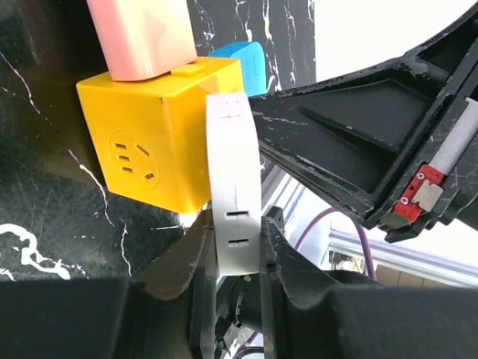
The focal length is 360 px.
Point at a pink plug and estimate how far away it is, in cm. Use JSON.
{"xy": [139, 20], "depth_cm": 14.2}
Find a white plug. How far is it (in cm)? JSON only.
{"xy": [230, 167], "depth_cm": 11.8}
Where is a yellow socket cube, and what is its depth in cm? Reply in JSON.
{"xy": [157, 131], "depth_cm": 14.7}
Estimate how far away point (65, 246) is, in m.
0.18
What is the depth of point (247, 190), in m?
0.12
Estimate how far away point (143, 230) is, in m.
0.23
